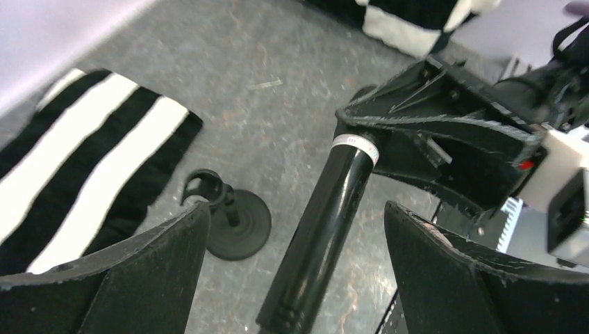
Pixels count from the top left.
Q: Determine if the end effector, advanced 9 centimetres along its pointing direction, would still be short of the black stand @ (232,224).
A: Yes
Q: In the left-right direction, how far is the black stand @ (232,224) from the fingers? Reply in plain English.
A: The left/right displacement of the black stand @ (232,224) relative to the tool tip is 9.6 centimetres left.
